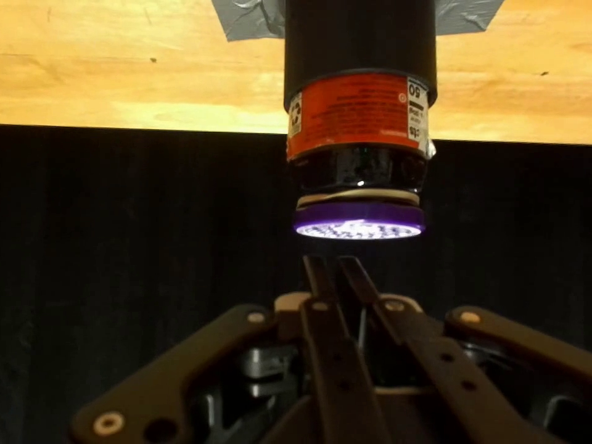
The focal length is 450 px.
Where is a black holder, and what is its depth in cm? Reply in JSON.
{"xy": [359, 37], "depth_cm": 20.7}
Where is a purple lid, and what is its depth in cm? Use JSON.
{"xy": [359, 217], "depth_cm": 20.0}
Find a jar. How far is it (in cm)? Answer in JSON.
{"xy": [356, 111], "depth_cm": 20.4}
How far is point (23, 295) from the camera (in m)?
0.70
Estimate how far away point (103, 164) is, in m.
0.72
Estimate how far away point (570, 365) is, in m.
0.09
